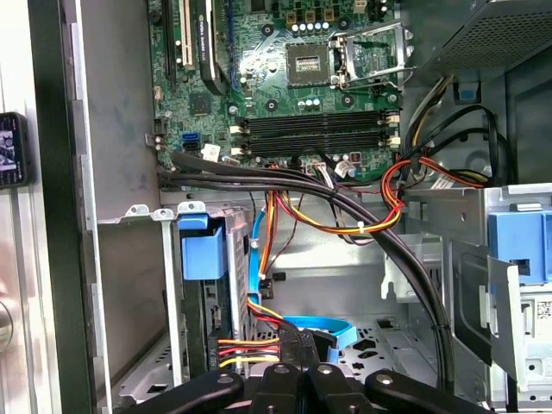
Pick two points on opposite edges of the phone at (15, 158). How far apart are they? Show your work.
Actual size ≈ 7.8 cm
Opposite edges: (15, 113), (15, 186)
Size in pixels = 186 − 113 = 73 px
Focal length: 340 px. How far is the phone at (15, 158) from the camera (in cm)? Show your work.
Depth = focal length × actual size / size in pixels = 340 × 7.8 / 73 = 36.3 cm
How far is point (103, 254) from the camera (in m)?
0.245
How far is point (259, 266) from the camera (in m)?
0.294
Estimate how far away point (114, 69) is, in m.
0.281
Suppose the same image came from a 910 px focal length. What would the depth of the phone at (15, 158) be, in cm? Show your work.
Depth = focal length × actual size / size in pixels = 910 × 7.8 / 73 = 97.2 cm
